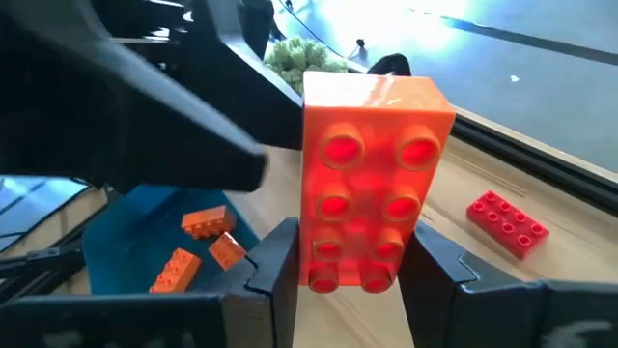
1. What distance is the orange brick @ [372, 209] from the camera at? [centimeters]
It's roughly 8.2 cm from the lens.
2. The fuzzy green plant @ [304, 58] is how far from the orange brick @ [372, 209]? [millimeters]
They're about 336 mm apart.
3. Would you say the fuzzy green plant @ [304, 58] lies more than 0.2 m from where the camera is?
Yep
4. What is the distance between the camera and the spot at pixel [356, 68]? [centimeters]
Roughly 51.9 cm.
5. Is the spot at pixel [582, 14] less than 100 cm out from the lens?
Nope
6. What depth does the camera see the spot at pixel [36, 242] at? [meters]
Roughly 0.560 m.
